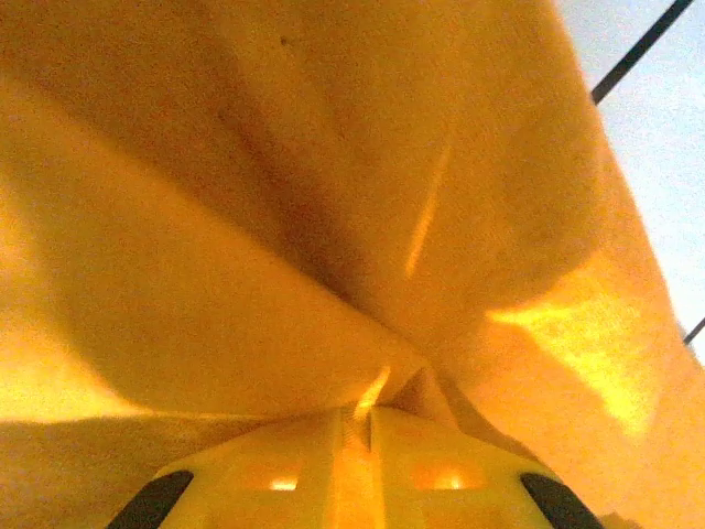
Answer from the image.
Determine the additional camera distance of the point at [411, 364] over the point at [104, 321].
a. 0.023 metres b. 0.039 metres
a

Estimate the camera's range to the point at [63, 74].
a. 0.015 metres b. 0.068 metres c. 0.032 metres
b

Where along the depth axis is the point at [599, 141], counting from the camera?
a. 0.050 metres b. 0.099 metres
b

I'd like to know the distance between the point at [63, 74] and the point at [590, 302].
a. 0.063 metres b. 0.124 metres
b

